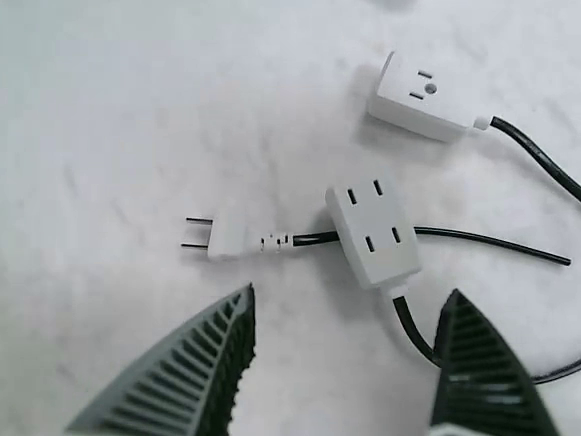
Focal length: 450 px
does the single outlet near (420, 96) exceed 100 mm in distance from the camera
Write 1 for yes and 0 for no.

1

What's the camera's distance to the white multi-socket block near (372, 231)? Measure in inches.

7.2 in

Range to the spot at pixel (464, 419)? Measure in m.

0.084 m

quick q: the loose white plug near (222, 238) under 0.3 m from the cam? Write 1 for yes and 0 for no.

1

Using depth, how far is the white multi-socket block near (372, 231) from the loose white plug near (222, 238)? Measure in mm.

64 mm

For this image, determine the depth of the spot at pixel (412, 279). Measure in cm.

19.9 cm

